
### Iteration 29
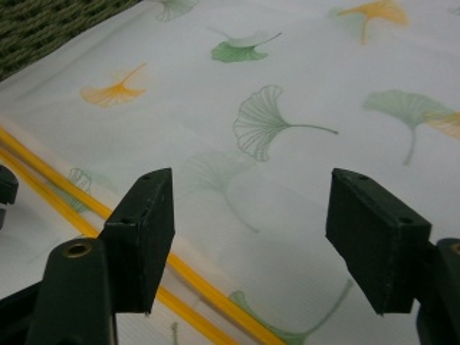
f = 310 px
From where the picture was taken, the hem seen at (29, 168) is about 19 cm away.
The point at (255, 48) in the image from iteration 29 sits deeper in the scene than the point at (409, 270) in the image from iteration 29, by 17 cm.
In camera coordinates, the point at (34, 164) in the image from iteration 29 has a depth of 19 cm.

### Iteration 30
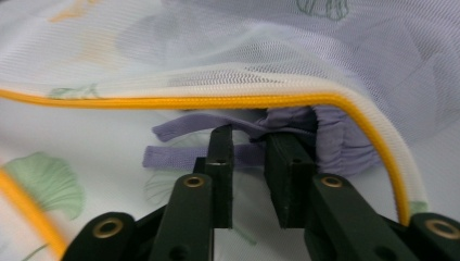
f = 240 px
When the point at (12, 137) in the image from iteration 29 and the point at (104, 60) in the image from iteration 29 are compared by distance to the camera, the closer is the point at (12, 137) in the image from iteration 29.
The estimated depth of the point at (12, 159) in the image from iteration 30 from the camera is 12 cm.
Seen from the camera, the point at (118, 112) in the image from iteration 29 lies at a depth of 22 cm.
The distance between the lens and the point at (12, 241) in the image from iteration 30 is 10 cm.
